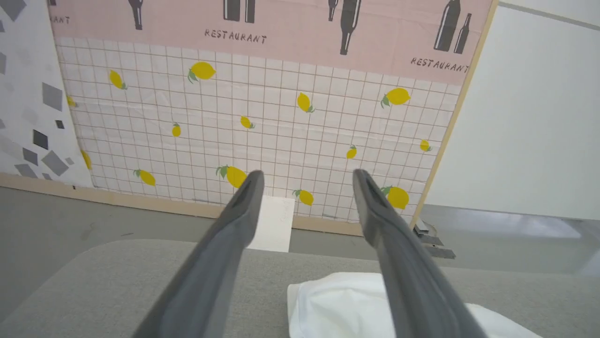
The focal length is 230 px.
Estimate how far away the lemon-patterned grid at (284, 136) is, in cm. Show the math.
Actual size ≈ 126.2 cm
Edge pixels: (71, 110), (436, 155)
Size in pixels = sqrt((436 - 71)^2 + (155 - 110)^2) = 368 px
Depth = focal length * actual size / size in pixels = 230 * 126.2 / 368 = 78.9 cm
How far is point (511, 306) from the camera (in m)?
0.298
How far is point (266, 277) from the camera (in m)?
0.311
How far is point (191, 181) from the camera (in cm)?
87.0
